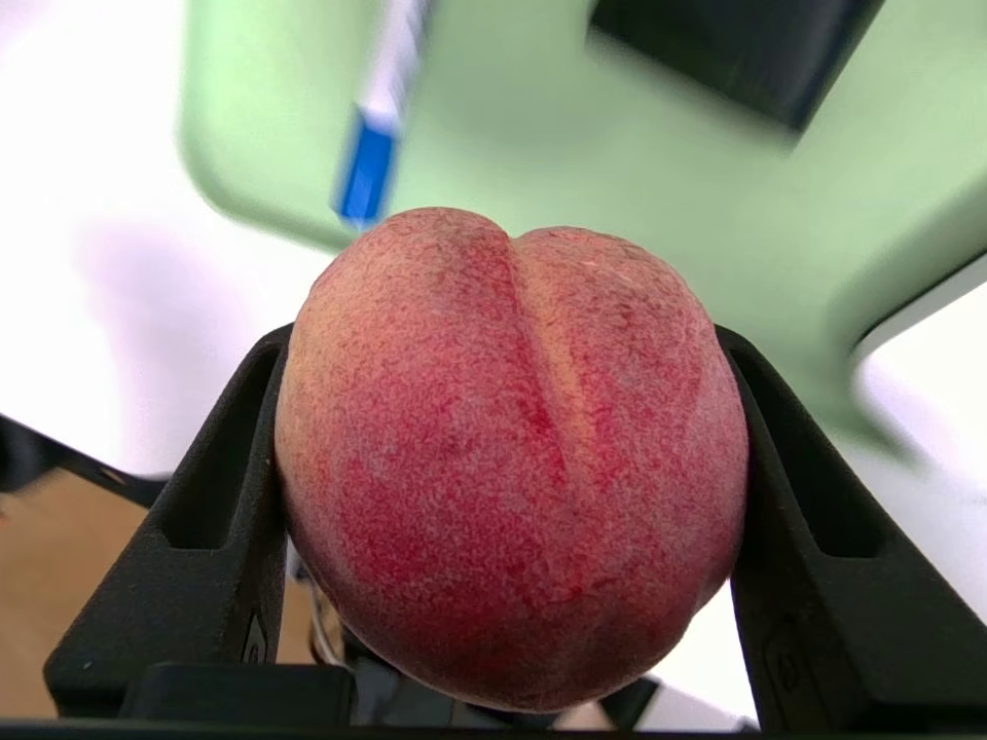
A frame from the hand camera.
Edge to edge, the peach located at (509, 451) spans sixty-one millimetres.
The depth of the peach located at (509, 451) is seventy-three millimetres.
